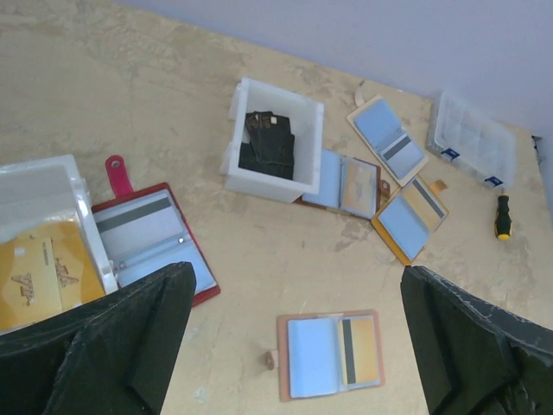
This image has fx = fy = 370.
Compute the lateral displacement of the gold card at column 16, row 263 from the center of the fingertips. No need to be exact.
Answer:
left: 302 mm
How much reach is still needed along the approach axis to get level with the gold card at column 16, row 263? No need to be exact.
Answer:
132 mm
